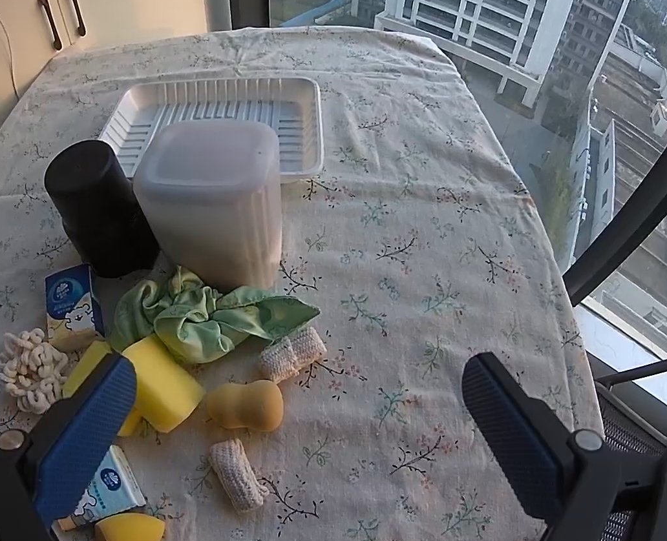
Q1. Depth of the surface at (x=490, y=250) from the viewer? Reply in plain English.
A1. The distance between the camera and the surface at (x=490, y=250) comes out to 40.2cm.

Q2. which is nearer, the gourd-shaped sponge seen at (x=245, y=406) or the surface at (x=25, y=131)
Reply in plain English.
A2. Of the gourd-shaped sponge seen at (x=245, y=406) and the surface at (x=25, y=131), the camera is closer to the gourd-shaped sponge seen at (x=245, y=406).

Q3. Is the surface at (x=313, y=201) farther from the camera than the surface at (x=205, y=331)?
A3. yes

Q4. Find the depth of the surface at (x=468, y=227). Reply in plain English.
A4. From the lens, the surface at (x=468, y=227) is about 41.5cm away.

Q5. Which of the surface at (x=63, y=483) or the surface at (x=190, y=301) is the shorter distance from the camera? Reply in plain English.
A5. In this photo, of the surface at (x=63, y=483) and the surface at (x=190, y=301), the one closer to the camera is the surface at (x=63, y=483).

